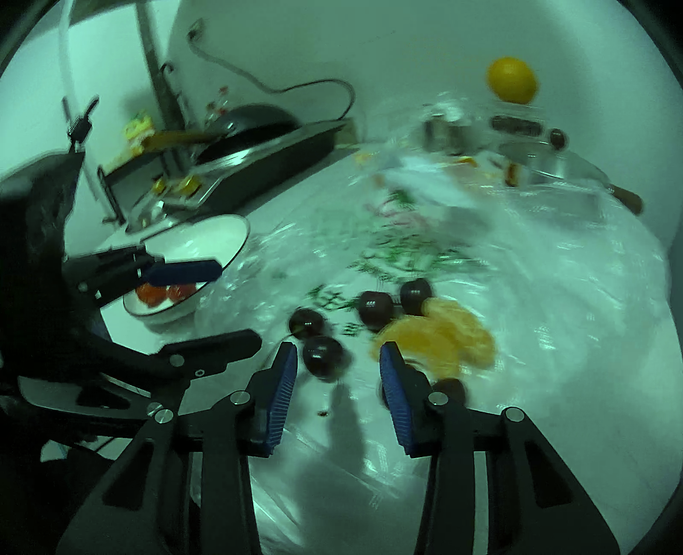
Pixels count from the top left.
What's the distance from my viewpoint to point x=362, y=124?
60.8 cm
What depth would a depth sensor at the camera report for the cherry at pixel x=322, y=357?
15.7 cm
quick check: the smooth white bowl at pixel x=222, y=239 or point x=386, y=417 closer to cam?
point x=386, y=417
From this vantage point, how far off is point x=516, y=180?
26.0 cm
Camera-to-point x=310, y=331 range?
17.8 cm
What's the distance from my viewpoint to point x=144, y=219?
58.1 cm
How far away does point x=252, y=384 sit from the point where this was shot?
8.6 cm
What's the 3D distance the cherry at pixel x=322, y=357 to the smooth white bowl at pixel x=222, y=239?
24.9 cm
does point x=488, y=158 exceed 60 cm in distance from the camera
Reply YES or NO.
NO
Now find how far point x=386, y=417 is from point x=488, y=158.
52.2 cm
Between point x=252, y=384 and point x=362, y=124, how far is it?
69.4 cm
